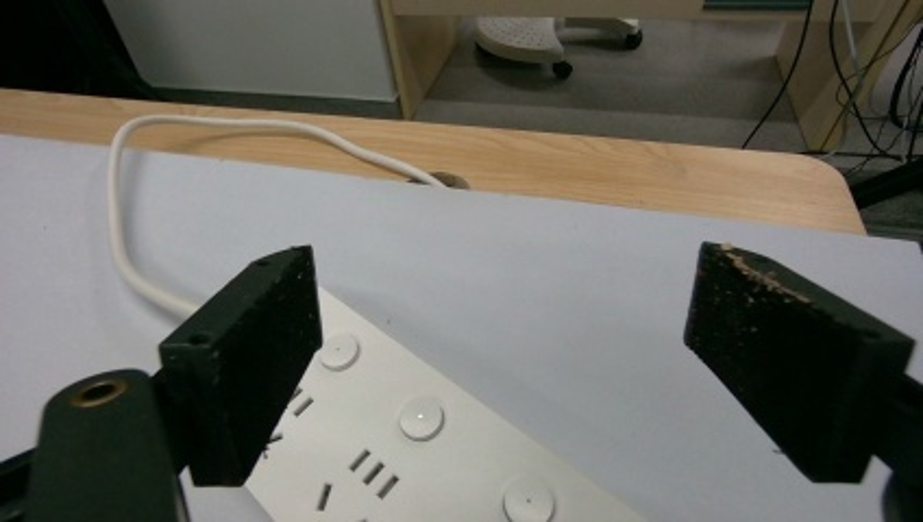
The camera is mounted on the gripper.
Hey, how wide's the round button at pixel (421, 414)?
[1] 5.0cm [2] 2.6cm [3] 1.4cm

[3]

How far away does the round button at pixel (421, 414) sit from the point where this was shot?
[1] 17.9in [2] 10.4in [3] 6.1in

[3]

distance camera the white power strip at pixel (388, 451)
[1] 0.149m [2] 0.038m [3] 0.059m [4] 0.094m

[1]

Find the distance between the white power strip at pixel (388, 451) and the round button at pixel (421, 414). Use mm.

15mm

